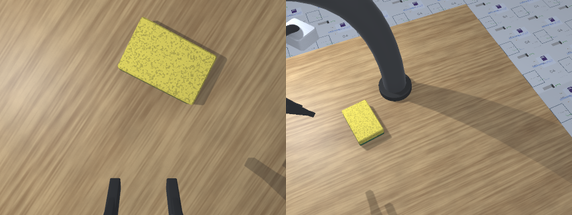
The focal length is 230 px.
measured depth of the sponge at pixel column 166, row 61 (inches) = 10.9
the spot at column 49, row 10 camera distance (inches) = 11.4
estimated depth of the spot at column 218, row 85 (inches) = 12.1
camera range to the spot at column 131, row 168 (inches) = 12.2
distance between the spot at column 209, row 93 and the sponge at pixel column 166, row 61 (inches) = 3.0
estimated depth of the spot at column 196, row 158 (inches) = 12.4
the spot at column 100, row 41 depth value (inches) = 11.7
